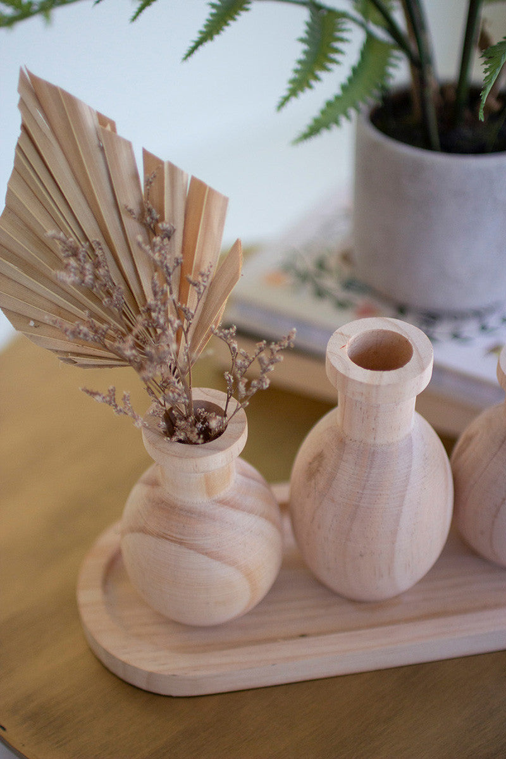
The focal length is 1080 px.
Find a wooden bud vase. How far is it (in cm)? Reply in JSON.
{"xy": [372, 468], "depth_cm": 45.9}
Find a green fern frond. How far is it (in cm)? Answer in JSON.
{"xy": [357, 86], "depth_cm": 54.8}
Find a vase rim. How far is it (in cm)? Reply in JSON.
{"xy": [379, 360], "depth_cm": 46.7}
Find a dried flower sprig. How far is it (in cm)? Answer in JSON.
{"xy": [160, 338], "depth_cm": 41.9}
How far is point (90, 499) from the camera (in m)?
0.59
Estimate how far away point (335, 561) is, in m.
0.48
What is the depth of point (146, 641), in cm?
49.7
